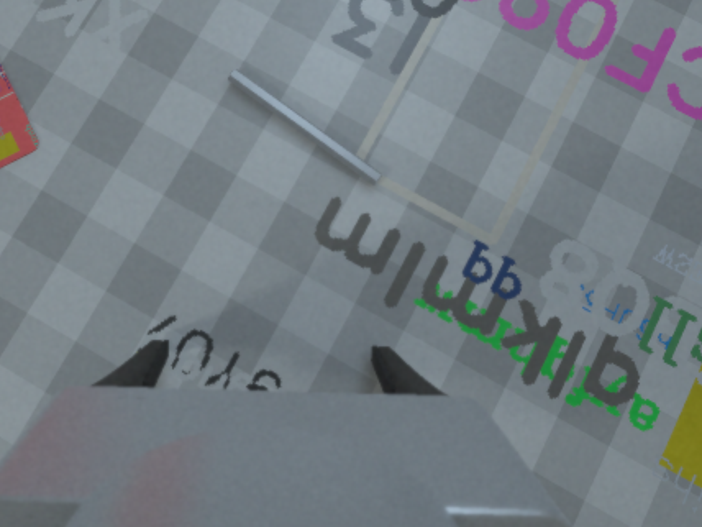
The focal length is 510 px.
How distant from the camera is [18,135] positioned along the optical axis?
156 millimetres

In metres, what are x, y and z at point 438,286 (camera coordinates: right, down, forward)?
(0.027, 0.007, 0.177)

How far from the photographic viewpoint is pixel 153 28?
0.17m

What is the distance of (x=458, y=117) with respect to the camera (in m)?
0.18

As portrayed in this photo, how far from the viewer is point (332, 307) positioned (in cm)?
17.1

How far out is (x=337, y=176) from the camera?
0.569 feet

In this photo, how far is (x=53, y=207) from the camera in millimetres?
158

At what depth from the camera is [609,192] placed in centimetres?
18.8

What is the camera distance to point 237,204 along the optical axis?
167 mm

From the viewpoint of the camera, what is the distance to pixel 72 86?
16.0cm
